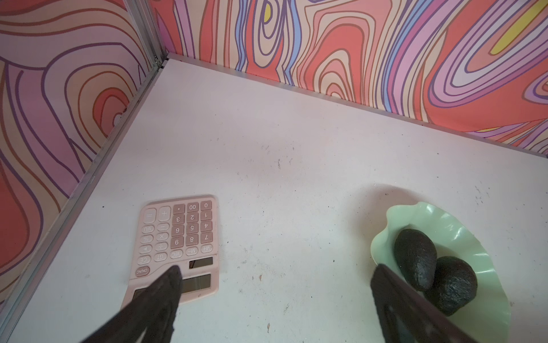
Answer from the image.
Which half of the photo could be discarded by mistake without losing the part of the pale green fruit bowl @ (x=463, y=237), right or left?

Left

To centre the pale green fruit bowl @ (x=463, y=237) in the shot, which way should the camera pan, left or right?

Right

